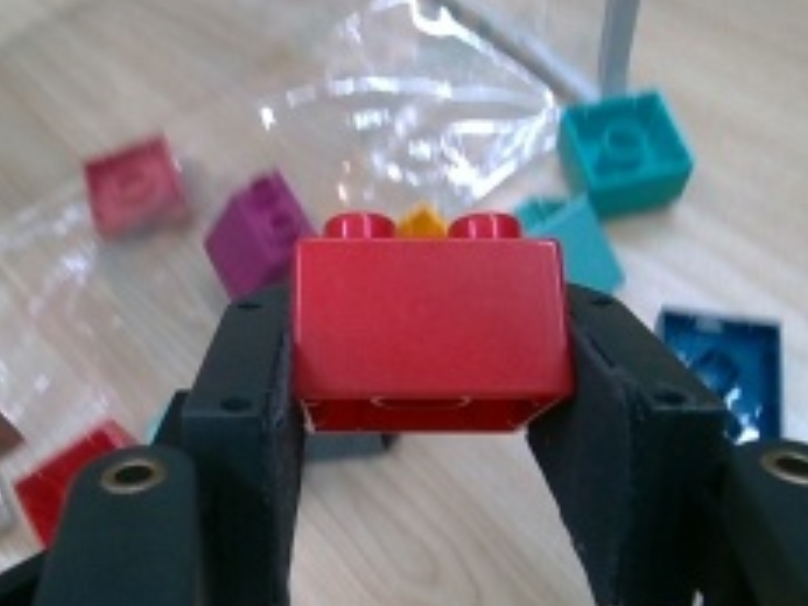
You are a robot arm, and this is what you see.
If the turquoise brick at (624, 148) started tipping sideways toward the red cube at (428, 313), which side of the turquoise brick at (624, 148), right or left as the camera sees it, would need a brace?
left

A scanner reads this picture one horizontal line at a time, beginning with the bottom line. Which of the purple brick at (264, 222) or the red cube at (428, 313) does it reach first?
the red cube

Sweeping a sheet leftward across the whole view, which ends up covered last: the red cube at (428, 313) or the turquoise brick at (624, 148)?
the red cube

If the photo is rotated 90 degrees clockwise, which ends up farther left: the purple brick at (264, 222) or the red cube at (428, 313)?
the red cube

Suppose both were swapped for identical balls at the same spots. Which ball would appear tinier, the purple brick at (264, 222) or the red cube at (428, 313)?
the purple brick

